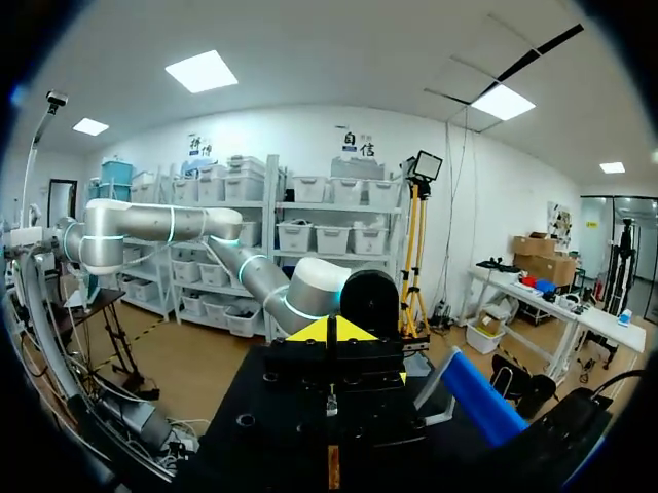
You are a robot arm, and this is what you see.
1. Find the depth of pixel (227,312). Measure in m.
Maybe 1.837m.
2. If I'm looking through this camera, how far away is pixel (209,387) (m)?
It's about 1.145m away.
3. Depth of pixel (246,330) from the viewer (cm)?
178.7cm, roughly.
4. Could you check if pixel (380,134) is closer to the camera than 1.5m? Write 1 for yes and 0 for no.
0
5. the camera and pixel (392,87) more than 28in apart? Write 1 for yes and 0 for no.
1
